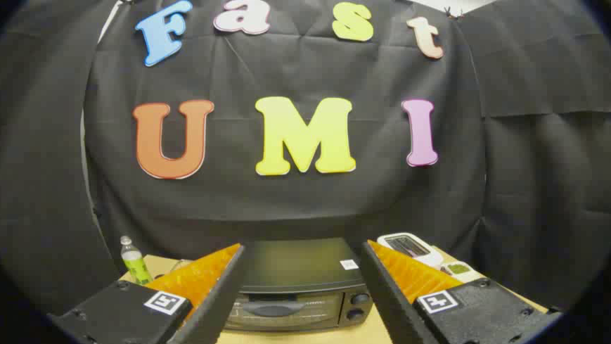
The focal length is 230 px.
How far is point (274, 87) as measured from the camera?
78.6 cm

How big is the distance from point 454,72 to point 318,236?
1.075 m

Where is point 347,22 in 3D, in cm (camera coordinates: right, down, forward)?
(19.4, -77.1, 82.2)

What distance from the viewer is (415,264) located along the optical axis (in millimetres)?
108

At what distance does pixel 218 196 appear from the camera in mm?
728

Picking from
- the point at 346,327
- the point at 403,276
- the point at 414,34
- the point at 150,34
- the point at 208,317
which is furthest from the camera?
the point at 414,34

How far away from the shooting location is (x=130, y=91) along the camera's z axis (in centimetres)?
65.3

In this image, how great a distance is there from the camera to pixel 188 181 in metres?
0.708

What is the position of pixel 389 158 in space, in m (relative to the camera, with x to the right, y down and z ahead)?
(0.316, -0.055, 0.821)

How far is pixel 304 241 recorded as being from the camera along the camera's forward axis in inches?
21.93

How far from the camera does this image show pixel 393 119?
834 millimetres

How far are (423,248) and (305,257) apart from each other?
12.27 inches

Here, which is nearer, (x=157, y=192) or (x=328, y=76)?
(x=157, y=192)

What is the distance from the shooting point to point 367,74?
84.4cm

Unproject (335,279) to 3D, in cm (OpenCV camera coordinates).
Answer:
(5.5, 23.0, 38.3)

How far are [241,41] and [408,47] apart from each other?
0.759 m

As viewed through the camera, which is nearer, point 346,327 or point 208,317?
point 208,317

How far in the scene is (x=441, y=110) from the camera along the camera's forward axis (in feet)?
2.798

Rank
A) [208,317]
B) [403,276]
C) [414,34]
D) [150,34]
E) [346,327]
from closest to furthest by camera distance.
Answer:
[208,317] < [403,276] < [346,327] < [150,34] < [414,34]

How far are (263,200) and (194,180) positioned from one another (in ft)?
0.814

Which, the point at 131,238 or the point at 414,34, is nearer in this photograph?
the point at 131,238

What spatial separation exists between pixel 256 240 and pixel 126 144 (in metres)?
0.623

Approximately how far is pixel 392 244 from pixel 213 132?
2.261ft
